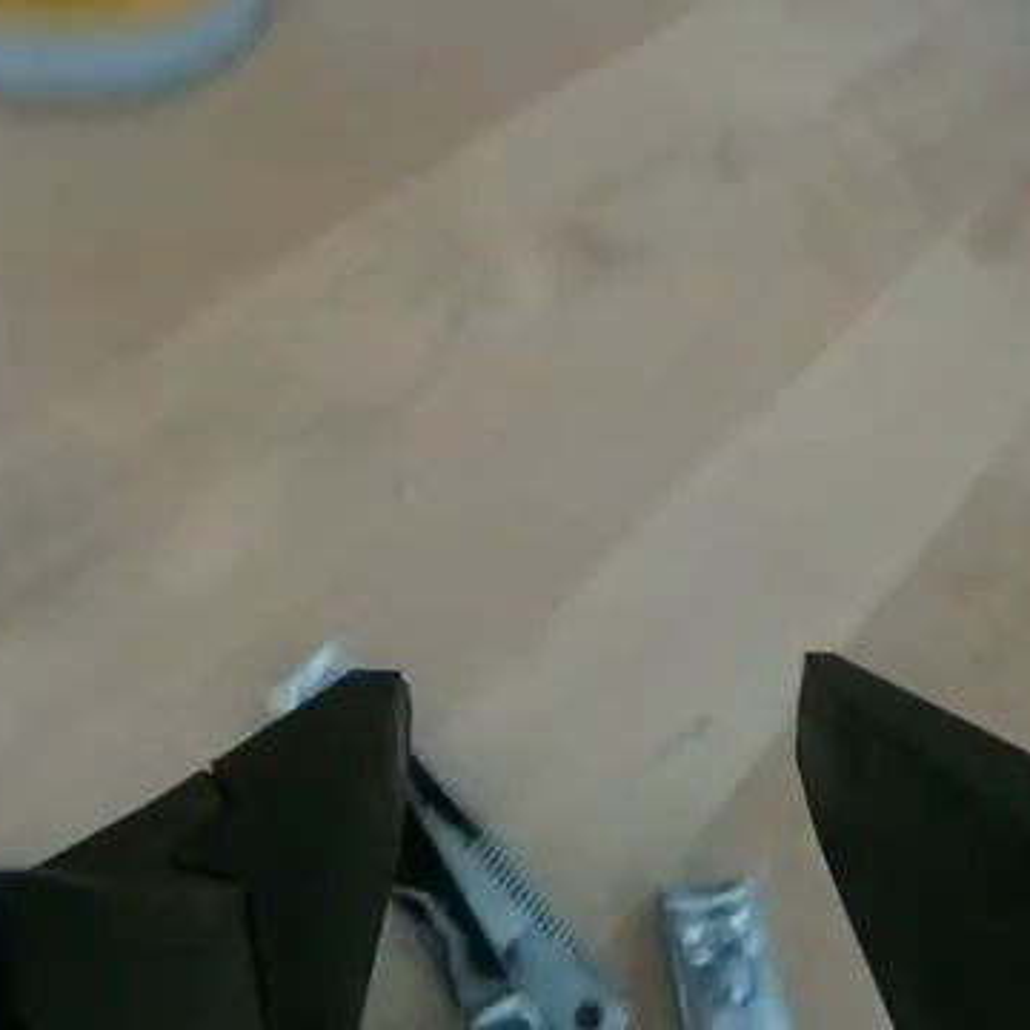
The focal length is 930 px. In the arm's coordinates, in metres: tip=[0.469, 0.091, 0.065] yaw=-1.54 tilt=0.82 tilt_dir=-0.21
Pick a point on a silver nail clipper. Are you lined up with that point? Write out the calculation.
Silver nail clipper: at (522, 982)
Going straight down, the gripper lands at: (475, 787)
Offset right in the image ≈ 0.008 m
Offset up in the image ≈ -0.032 m
Image right, in the arm's axes = (cos(yaw), sin(yaw)) = (cos(-1.54), sin(-1.54)) = (0.031, -1.000)
Image up, in the arm's axes = (-sin(yaw), cos(yaw)) = (1.000, 0.031)
Move = offset right × image right + offset up × image up = 0.008 × (0.031, -1.000) + (-0.032) × (1.000, 0.031) = (-0.032, -0.009) m
New position = tip + move = (0.469, 0.091) + (-0.032, -0.009) = (0.437, 0.082) m
Distance to move = √((-0.032)² + (-0.009)²) = 0.033 m
Lined up (within 0.02 m)? 0.033 ≥ 0.02, so no
